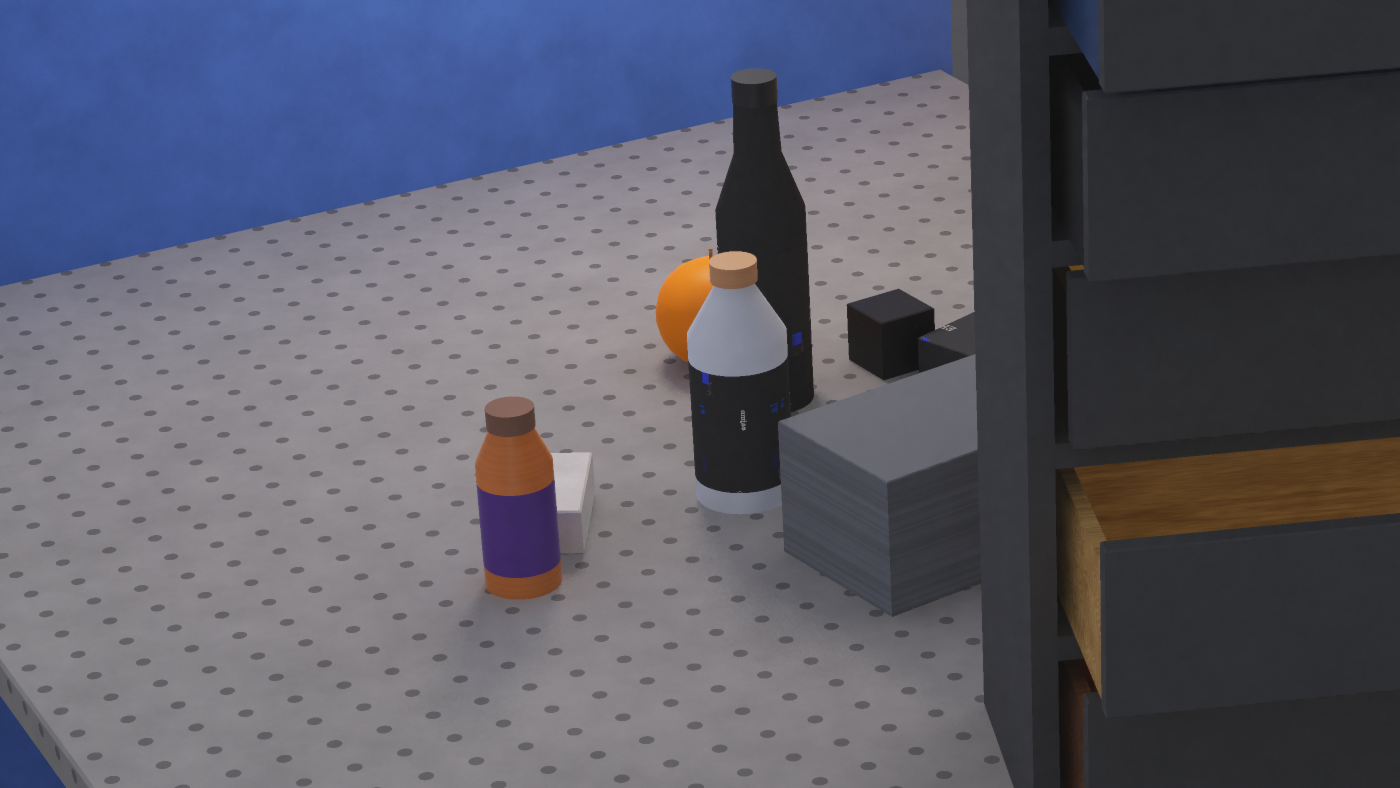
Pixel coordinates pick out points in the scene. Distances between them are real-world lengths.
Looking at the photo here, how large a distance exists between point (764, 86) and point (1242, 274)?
2.060 ft

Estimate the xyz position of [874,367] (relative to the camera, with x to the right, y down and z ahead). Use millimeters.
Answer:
(119, -18, 2524)

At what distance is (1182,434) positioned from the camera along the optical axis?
1862 mm

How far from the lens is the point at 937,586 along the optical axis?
2.222m

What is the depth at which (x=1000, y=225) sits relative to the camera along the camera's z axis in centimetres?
188.9

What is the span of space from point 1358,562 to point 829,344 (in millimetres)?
809

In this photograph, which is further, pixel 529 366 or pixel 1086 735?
pixel 529 366

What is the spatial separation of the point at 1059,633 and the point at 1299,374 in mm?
188

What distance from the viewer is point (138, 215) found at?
2.788 metres

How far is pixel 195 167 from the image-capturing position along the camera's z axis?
279.6 centimetres

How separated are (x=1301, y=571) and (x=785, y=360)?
1.893 feet

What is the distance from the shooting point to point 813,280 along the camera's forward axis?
2684mm

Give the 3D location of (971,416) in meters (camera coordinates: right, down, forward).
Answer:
(0.165, 0.014, 2.247)

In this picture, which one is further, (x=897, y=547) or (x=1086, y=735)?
(x=897, y=547)

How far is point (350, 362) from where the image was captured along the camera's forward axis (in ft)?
8.513

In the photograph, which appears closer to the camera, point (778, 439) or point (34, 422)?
point (778, 439)

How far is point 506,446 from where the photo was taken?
2.222 meters

